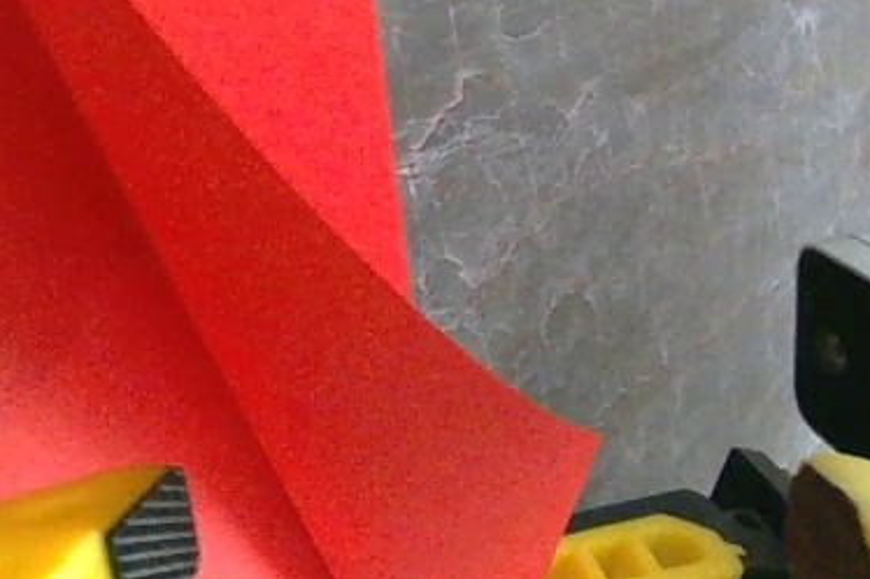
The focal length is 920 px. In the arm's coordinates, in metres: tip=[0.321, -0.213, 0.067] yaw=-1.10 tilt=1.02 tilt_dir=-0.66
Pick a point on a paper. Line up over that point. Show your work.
Paper: pixel (89, 261)
Where the gripper would land: (176, 414)
Gap right in the image ≈ -0.011 m
Gap up in the image ≈ 0.022 m
Image right, in the arm's axes = (cos(yaw), sin(yaw)) = (cos(-1.10), sin(-1.10)) = (0.454, -0.891)
Image up, in the arm's axes = (-sin(yaw), cos(yaw)) = (0.891, 0.454)
Move = gap right × image right + gap up × image up = -0.011 × (0.454, -0.891) + 0.022 × (0.891, 0.454) = (0.015, 0.020) m
New position = tip + move = (0.321, -0.213) + (0.015, 0.020) = (0.336, -0.193) m
Length of the move = √(0.015² + 0.020²) = 0.025 m
Lined up already (within 0.02 m)? 0.025 ≥ 0.02, so no
